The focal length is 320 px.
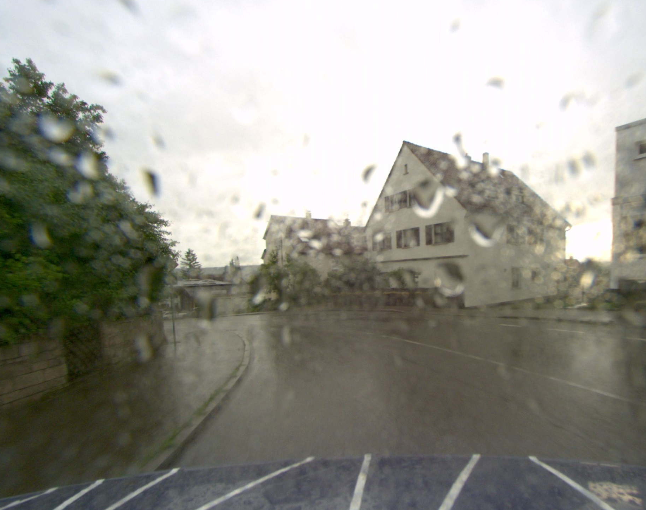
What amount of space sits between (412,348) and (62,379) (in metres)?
6.93

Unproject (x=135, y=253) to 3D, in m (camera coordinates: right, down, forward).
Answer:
(-5.25, 0.03, 10.23)

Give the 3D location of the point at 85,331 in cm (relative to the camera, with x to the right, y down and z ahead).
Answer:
(-439, 150, 666)

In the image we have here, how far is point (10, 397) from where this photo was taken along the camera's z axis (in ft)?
15.8

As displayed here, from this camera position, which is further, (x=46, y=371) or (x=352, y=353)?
(x=352, y=353)

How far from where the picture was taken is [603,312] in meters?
9.61

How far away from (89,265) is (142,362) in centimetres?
276

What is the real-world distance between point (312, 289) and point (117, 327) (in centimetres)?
2404

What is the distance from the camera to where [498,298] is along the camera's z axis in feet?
65.0

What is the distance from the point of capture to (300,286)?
112ft

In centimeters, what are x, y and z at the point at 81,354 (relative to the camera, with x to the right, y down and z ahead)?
(-436, 187, 646)

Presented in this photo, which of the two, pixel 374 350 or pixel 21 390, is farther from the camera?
pixel 374 350

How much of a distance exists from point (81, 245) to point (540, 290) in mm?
26602

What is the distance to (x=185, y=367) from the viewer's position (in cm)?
777

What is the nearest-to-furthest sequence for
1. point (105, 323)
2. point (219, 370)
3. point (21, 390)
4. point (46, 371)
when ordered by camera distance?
point (21, 390) < point (46, 371) < point (219, 370) < point (105, 323)

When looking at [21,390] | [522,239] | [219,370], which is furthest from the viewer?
[522,239]

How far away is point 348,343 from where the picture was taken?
9.41m

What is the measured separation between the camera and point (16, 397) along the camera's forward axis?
490 cm

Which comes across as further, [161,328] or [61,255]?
[161,328]

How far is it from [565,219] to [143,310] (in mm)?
29740

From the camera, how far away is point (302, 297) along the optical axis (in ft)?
101

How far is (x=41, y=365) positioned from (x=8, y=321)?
2.88 ft

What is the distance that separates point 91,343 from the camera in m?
6.90
